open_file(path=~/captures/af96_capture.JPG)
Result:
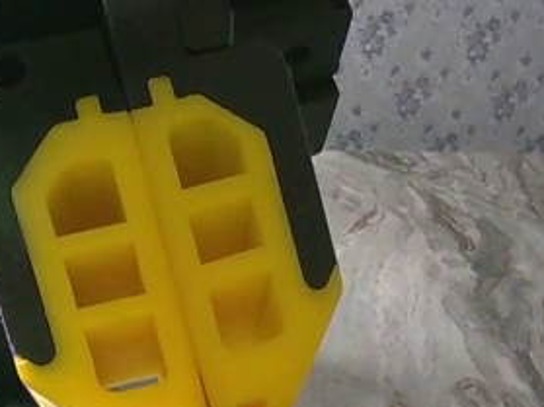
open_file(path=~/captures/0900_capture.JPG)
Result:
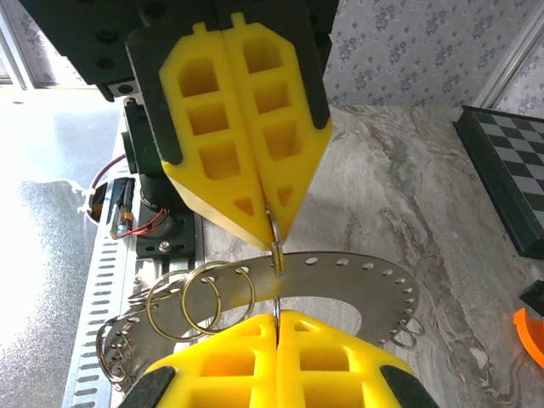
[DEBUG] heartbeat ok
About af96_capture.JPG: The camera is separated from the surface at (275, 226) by 12 cm.
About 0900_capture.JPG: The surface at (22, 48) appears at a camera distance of 56 cm.
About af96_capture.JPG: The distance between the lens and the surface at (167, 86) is 12 cm.
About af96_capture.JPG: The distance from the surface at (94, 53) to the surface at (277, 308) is 5 cm.
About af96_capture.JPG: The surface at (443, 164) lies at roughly 76 cm from the camera.
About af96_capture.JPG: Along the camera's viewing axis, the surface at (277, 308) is 12 cm out.
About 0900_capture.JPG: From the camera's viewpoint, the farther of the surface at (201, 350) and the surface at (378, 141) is the surface at (378, 141).
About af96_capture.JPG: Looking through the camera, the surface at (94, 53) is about 13 cm away.
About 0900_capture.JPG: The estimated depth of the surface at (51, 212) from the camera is 42 cm.
